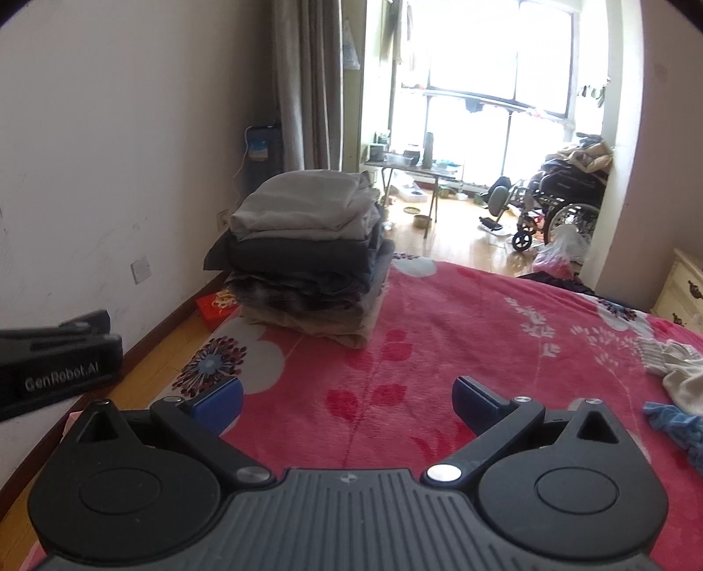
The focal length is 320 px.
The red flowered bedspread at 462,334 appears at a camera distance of 0.5 metres.
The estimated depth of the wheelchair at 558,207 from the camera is 1.7 metres.
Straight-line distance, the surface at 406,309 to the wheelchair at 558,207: 1.8 metres.
